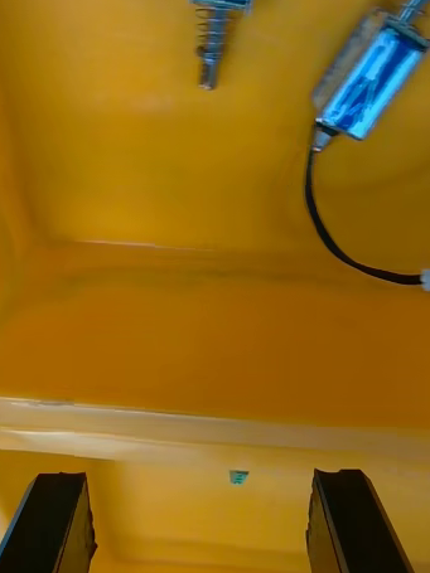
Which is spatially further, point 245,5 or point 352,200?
point 352,200

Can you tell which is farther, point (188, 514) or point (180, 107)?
point (188, 514)

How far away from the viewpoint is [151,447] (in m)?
0.15

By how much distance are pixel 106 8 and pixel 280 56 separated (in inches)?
1.94

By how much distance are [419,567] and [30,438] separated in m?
0.32

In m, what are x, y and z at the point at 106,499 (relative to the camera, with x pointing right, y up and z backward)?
(-0.072, -0.141, -0.334)

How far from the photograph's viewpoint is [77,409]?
0.463 ft

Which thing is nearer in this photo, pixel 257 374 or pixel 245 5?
pixel 245 5

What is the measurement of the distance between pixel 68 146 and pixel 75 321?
57 mm

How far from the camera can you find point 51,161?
0.16 meters

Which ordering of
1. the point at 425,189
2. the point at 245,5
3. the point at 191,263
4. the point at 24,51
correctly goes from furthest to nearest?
the point at 191,263 → the point at 425,189 → the point at 24,51 → the point at 245,5

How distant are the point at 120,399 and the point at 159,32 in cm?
10.3

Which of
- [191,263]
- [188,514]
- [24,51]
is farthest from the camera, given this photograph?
[188,514]

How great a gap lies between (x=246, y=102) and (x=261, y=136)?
0.01 meters

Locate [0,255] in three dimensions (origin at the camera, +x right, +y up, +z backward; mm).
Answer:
(-71, 10, -162)

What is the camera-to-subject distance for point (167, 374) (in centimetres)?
14.7

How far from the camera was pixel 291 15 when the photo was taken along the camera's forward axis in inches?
4.98

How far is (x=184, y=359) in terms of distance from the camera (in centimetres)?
15.1

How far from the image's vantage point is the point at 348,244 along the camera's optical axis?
0.18 meters

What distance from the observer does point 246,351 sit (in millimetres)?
154

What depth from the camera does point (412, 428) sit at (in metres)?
0.14

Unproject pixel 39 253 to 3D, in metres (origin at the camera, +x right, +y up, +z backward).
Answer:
(-0.065, 0.012, -0.181)
